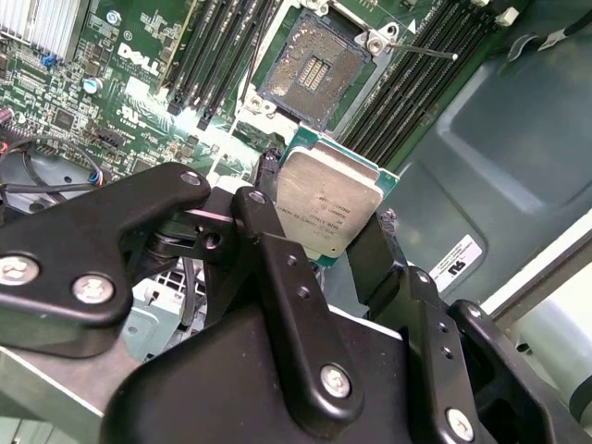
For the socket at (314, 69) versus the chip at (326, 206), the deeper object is the socket.
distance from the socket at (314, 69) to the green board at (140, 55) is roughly eleven centimetres
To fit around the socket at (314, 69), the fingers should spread five centimetres.
